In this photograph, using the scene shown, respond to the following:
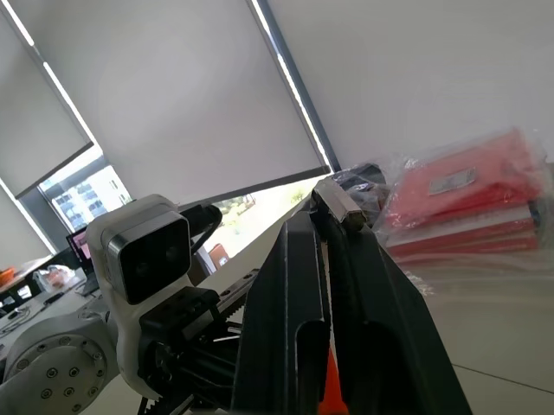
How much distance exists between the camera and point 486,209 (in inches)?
16.04

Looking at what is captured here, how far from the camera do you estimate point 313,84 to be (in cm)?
81.7

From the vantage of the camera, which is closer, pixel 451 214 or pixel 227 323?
pixel 227 323

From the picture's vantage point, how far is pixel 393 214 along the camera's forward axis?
487mm

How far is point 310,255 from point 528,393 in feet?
0.91

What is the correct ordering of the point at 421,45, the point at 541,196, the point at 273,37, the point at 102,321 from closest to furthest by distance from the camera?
the point at 102,321 < the point at 541,196 < the point at 421,45 < the point at 273,37

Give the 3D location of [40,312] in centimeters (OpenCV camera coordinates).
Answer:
(-82.2, 37.1, 119.5)

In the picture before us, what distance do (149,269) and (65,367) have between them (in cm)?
10.1

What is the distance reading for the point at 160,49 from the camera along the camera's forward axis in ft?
3.32

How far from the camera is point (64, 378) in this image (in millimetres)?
216

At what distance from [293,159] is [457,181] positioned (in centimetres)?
51.8

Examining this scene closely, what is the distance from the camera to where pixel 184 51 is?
96.2cm

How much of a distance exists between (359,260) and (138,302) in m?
0.15

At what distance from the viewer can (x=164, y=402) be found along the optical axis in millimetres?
177

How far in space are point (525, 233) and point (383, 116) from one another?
0.43 m

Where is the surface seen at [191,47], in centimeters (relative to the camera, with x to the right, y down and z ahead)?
(-22.5, -44.3, 94.1)

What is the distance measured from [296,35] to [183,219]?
28.43 inches

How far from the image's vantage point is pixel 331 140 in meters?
0.87

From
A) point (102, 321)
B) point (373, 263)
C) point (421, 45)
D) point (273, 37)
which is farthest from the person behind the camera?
point (273, 37)

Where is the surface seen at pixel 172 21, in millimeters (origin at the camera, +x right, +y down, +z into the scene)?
(-275, -514, 932)

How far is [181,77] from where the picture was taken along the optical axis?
40.17 inches

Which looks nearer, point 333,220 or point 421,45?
point 333,220

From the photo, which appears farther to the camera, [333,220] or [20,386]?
[20,386]
